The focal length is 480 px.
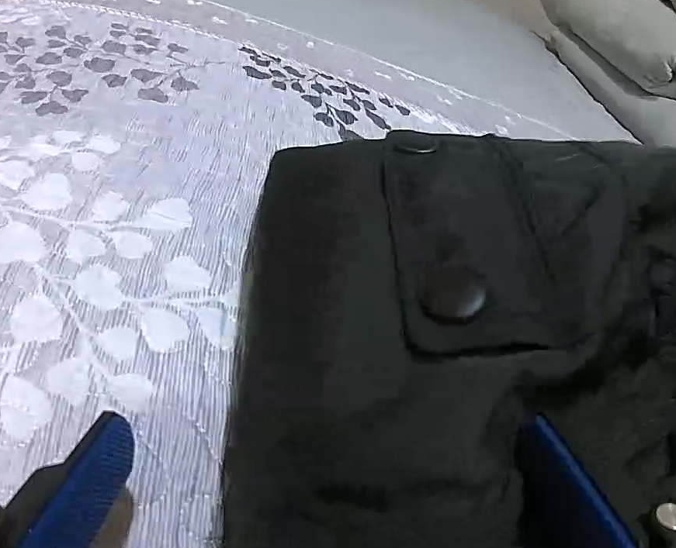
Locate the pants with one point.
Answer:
[403, 398]

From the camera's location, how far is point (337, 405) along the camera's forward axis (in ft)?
0.422

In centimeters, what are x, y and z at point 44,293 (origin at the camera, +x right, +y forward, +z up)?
(-11.9, 16.9, -0.7)

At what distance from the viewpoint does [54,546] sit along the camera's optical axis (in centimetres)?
6.6

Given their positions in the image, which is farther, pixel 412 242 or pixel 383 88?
pixel 383 88

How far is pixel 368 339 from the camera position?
0.141 m

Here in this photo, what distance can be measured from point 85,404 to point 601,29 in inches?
50.97

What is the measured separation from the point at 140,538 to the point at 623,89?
4.049ft

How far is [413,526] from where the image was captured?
107 mm

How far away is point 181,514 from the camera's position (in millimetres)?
136

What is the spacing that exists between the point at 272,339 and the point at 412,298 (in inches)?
1.78

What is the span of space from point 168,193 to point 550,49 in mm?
1358

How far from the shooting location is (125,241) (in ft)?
0.679

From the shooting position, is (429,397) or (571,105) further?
(571,105)

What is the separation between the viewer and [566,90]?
0.948 meters

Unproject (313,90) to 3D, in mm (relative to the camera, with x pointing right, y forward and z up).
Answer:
(-22, 411, 166)

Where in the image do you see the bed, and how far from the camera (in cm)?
[15,243], 17.8 cm

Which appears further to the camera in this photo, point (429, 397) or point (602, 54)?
point (602, 54)

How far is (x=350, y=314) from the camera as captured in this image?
0.478 feet
